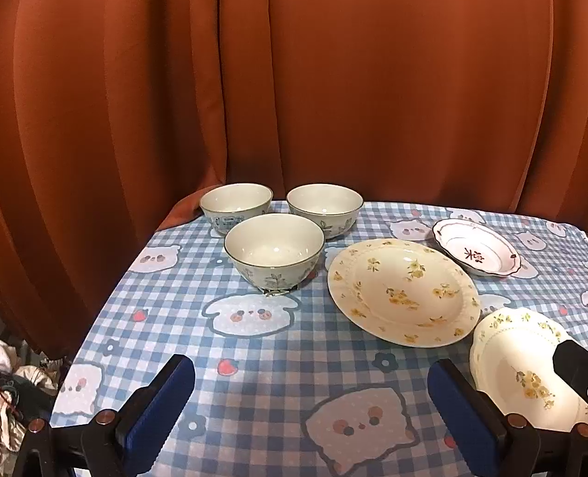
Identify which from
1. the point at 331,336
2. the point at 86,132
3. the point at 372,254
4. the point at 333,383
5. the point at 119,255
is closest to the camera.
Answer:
the point at 333,383

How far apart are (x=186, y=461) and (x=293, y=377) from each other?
14.0 centimetres

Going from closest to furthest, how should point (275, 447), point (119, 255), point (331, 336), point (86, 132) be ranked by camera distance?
point (275, 447)
point (331, 336)
point (86, 132)
point (119, 255)

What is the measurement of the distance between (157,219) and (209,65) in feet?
1.15

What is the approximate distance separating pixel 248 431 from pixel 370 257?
0.933 feet

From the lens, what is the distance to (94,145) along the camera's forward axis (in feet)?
1.52

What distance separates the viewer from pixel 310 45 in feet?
1.40

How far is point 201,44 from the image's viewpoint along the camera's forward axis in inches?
15.19

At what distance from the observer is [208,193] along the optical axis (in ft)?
1.62

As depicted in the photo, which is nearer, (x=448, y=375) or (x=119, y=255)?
(x=448, y=375)

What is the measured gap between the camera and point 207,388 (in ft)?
0.83

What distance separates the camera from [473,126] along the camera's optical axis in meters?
0.50

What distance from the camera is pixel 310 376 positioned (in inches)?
10.49

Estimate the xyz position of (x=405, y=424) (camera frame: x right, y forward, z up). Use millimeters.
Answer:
(106, 213, -174)

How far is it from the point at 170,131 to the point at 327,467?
0.65 m

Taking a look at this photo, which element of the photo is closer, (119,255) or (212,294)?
(212,294)

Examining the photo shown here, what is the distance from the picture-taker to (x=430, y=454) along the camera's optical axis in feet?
0.60

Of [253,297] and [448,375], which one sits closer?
[448,375]

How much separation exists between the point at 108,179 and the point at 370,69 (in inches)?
22.08

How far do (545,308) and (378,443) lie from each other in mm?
371

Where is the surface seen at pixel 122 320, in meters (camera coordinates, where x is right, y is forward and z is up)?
(-0.237, 0.328, -0.103)

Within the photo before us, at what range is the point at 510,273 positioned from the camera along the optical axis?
35.5 centimetres

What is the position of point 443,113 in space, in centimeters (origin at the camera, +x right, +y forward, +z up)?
(30.0, 49.0, 27.0)
